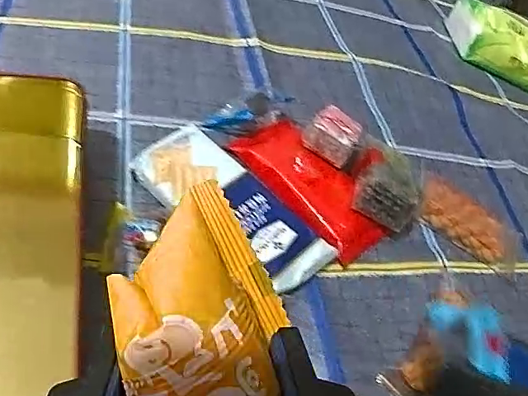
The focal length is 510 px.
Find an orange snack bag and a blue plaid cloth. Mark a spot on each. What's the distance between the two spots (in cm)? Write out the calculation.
Orange snack bag: at (199, 312), depth ≈ 9.8 cm
Blue plaid cloth: at (167, 17), depth ≈ 42.1 cm
Difference across the image ≈ 19.2 cm
Depth difference = 42.1 − 9.8 = 32.3 cm
Straight-line distance = √(difference across the image² + depth difference²) = √(19.2² + 32.3²) = 37.6 cm
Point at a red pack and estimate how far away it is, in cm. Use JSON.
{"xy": [304, 181], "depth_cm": 31.4}
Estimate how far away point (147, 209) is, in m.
0.292
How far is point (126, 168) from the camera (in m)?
0.307
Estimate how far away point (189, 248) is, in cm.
11.0
